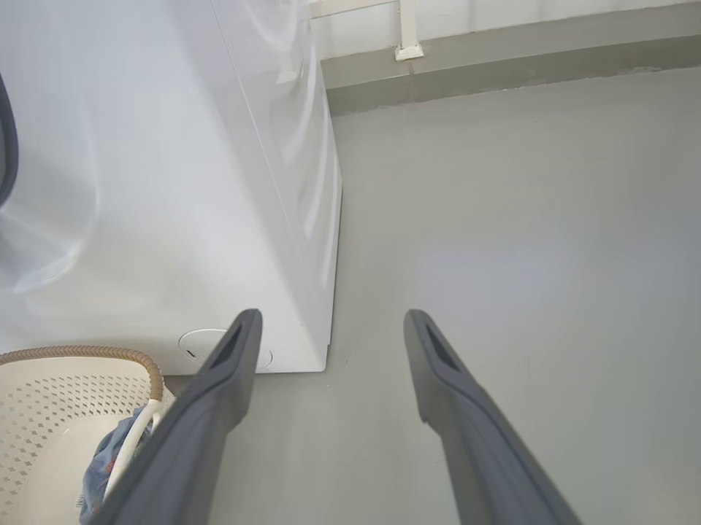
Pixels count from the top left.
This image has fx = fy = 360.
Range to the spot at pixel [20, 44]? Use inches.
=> 7.0
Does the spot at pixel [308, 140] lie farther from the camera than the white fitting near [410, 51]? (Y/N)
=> N
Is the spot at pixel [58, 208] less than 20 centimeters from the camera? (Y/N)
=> N
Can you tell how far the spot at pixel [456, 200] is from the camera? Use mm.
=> 642
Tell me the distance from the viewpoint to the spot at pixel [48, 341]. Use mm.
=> 404
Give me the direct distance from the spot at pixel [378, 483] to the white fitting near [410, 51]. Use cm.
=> 94.1
